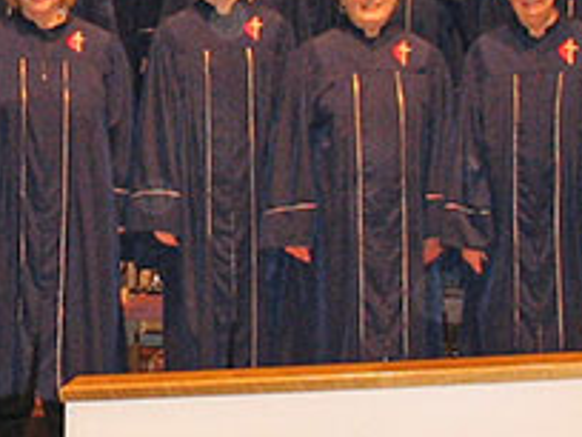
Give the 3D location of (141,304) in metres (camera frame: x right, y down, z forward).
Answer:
(-0.47, 0.27, 6.55)

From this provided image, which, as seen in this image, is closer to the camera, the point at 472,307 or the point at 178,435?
the point at 178,435

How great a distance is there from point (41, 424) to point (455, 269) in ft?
4.57

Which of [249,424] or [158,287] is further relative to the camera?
[158,287]

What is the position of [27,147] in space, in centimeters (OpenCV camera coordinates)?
(-75, -20, 590)

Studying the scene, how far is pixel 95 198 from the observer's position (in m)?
5.96

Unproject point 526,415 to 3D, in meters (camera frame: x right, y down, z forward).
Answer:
(0.47, 0.39, 4.26)

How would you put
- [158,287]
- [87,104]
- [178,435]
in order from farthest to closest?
1. [158,287]
2. [87,104]
3. [178,435]

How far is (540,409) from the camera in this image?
426 cm

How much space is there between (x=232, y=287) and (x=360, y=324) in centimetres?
39

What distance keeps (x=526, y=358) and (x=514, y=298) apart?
1.79 meters

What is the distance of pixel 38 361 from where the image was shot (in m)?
5.96

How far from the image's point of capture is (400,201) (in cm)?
598

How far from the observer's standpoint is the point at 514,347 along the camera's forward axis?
6.11 meters

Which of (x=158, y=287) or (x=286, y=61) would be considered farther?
(x=158, y=287)

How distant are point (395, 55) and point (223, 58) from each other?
19.2 inches

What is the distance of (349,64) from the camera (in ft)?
19.5

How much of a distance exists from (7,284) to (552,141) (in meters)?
1.61

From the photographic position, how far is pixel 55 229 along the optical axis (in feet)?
19.5

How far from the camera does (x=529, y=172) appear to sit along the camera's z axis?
6.04 m

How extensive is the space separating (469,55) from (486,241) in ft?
1.77

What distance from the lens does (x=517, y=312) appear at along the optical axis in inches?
240

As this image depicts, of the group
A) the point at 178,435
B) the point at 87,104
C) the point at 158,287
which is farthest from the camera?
the point at 158,287
